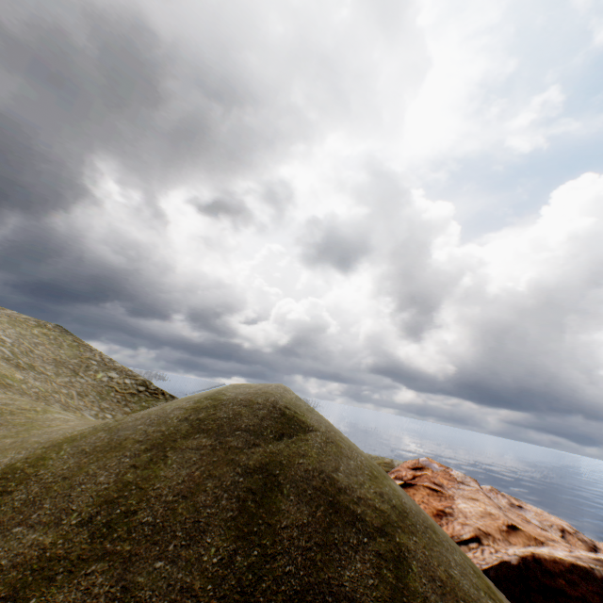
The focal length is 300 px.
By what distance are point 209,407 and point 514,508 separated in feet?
131

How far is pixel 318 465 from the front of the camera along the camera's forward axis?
7980mm

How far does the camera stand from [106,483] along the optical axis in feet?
22.7

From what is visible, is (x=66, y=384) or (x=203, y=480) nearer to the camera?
(x=203, y=480)

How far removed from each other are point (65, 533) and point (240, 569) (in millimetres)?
3458

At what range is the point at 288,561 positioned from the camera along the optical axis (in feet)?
18.7

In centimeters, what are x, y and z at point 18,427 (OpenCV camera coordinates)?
(-1053, 468, 1121)

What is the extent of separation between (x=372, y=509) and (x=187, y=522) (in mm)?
4298

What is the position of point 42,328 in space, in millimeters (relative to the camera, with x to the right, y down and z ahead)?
(-30372, 3153, 35406)

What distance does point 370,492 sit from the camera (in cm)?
799

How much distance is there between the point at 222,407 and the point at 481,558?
12.4m

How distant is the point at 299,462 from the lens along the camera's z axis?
7.95 metres

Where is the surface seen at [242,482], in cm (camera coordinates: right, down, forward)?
(-139, 427, 710)

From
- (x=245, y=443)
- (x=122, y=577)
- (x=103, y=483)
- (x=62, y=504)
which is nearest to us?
(x=122, y=577)

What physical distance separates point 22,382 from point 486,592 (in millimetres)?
28251

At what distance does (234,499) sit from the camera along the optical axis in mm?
6684

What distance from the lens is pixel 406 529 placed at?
7395 millimetres

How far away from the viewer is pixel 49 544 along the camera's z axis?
557 cm

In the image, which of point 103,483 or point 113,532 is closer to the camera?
point 113,532

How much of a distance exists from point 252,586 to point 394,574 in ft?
9.41

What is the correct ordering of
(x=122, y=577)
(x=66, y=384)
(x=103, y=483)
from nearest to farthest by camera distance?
(x=122, y=577)
(x=103, y=483)
(x=66, y=384)

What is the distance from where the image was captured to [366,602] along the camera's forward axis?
542 centimetres
